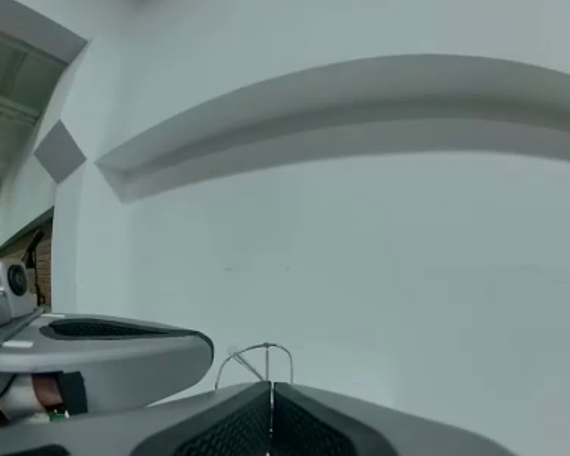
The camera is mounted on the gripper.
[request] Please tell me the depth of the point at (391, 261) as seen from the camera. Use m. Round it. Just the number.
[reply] 0.50
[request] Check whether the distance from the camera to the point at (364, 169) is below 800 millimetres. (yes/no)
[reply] yes
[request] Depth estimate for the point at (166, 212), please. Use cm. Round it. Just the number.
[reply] 78
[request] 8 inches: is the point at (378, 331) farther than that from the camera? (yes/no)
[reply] yes
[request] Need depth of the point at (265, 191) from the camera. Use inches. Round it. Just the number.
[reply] 26
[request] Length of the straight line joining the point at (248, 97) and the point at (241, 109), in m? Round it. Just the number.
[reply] 0.06
